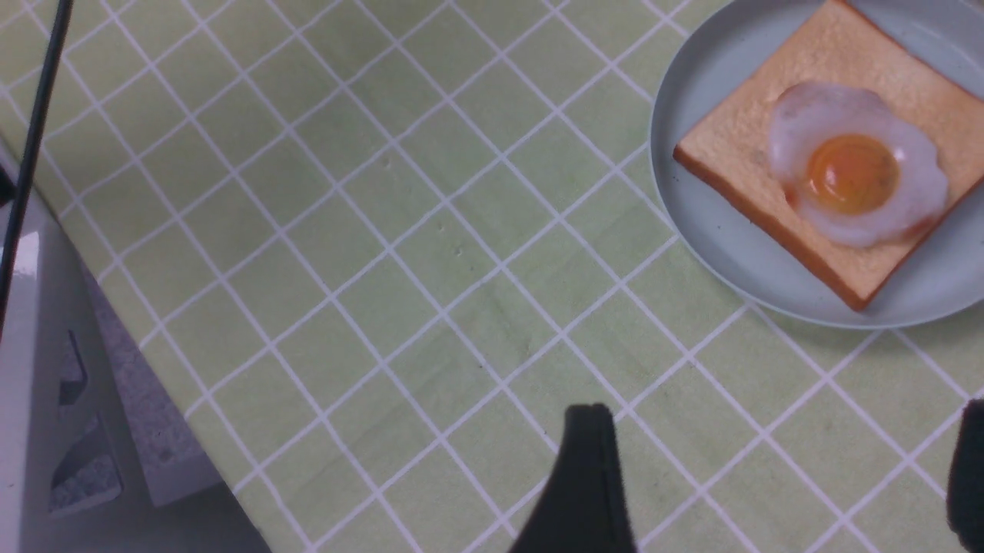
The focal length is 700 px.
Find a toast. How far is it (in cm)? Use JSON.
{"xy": [839, 51], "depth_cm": 35.0}
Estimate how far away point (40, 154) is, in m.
0.41
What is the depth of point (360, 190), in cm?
38.2
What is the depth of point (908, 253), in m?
0.32
